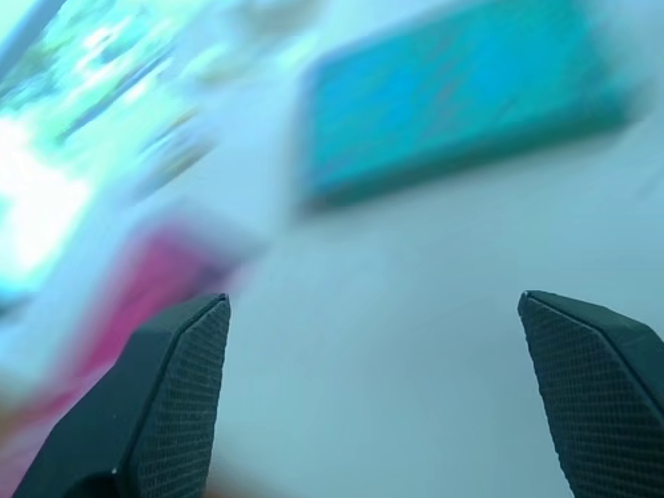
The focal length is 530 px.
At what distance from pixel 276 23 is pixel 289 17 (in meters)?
0.018

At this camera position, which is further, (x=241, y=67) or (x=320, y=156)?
(x=241, y=67)

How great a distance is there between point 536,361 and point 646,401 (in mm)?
35

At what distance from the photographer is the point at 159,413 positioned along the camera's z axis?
0.211 feet

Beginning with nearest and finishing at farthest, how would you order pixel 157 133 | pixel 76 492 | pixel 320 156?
pixel 76 492, pixel 320 156, pixel 157 133

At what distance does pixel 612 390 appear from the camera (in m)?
0.072

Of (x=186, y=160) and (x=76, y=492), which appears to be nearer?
(x=76, y=492)

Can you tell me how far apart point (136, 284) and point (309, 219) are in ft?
0.566

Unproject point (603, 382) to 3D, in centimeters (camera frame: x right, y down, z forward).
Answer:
(3.9, 1.9, 7.4)

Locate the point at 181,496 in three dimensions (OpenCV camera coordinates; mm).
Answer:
(-21, 34, 70)

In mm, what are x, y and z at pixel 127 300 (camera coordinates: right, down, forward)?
(-180, 45, 457)

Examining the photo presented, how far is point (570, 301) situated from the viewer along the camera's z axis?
92mm

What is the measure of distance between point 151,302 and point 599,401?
41.5 centimetres

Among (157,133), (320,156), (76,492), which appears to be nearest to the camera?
(76,492)

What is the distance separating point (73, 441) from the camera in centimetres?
6.0

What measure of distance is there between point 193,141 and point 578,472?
531mm

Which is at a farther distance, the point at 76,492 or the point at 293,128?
the point at 293,128

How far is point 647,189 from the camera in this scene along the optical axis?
0.309 metres

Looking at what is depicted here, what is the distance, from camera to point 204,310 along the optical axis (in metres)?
0.090

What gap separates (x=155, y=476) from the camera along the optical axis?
0.203 feet

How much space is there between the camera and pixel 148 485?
0.060m

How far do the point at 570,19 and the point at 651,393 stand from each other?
382mm

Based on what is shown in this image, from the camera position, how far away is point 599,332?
0.077 metres
